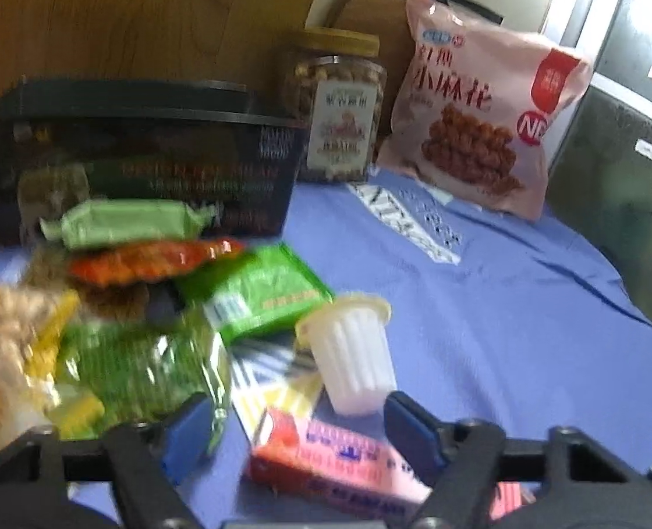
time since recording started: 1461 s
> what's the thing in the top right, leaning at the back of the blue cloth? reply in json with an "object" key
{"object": "pink snack bag"}
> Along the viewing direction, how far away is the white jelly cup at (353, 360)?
roughly 188 mm
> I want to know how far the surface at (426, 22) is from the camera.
roughly 452 mm
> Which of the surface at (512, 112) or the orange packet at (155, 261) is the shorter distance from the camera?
the orange packet at (155, 261)
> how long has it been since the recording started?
1461 seconds
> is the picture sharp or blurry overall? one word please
blurry
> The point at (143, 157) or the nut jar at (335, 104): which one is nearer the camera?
the point at (143, 157)
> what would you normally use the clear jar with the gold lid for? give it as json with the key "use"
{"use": "storing food"}
